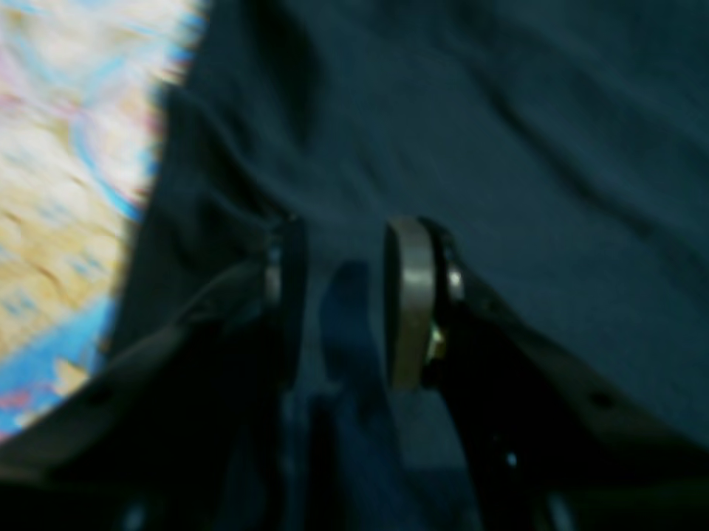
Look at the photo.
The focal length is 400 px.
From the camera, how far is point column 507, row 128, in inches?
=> Looks like 7.5 in.
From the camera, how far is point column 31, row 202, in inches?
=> Looks like 6.7 in.
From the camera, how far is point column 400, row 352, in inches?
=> Looks like 3.7 in.
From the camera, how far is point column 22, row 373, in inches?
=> Looks like 6.2 in.
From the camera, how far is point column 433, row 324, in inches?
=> Looks like 3.6 in.
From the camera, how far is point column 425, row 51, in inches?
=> Looks like 7.7 in.
